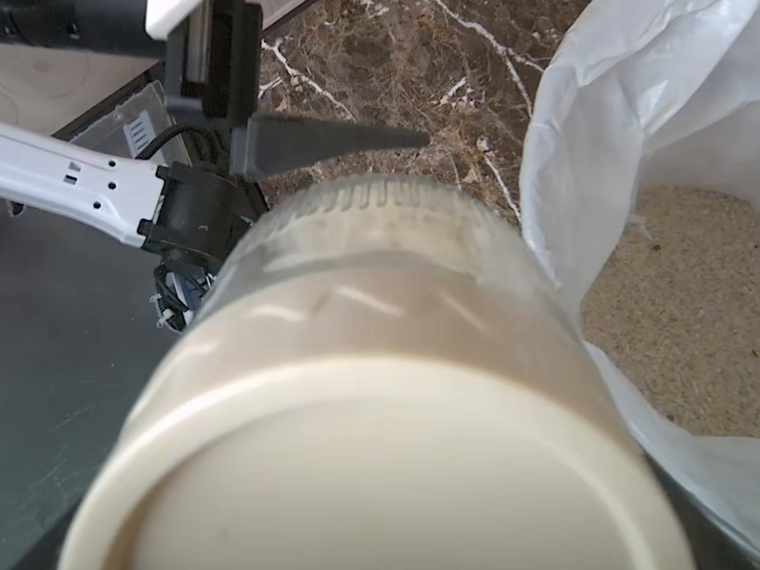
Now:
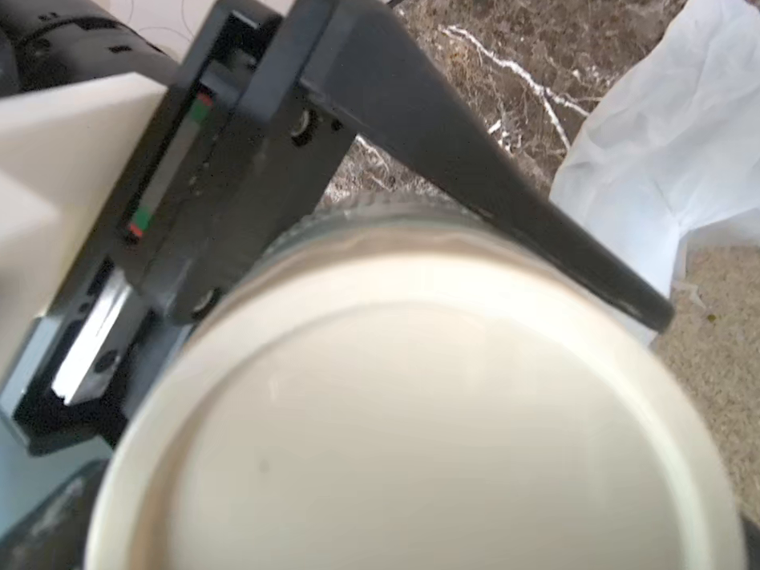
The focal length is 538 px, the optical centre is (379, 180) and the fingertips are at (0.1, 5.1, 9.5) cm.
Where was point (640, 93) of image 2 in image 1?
[610, 10]
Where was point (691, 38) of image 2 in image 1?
out of view
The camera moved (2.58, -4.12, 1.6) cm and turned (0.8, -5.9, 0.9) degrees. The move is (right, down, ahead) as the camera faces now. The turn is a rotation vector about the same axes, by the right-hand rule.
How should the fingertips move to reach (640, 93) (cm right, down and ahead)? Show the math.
Same point in image 1: (610, 10)
Lens distortion: small
With the camera's turn undone = (610, 10) rotated by (-0.8, 5.9, -0.9) degrees = (675, 5)
Disparity in y = 5 - 93 = -88 px
Pixels from centre = 5 - 180 = -175 px
Depth = (focal length × move down - pixels from centre × move ahead) / disparity = (538 × (-4.12) - (-175) × 1.6) / (-88) = (-2216.56 - (-280)) / (-88) = -1936.56 / (-88) = 22.0 cm
Right of the camera ≈ 10.6 cm
Down from the camera ≈ -3.3 cm
From the fingertips = (right, down, depth) - fingertips = (10.6, -3.3, 22.0) - (0.1, 5.1, 9.5) = (10.5, -8.4, 12.5) cm
Between the fingers? no
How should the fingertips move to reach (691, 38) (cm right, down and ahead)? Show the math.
Same point in image 1: out of view, so can't triangulate
Depth ≈ 21.5 cm
Right of the camera ≈ 12.4 cm
Down from the camera ≈ -5.3 cm
From the fingertips = (right, down, depth) - fingertips = (12.4, -5.3, 21.5) - (0.1, 5.1, 9.5) = (12.3, -10.4, 12.0) cm
Between the fingers? no
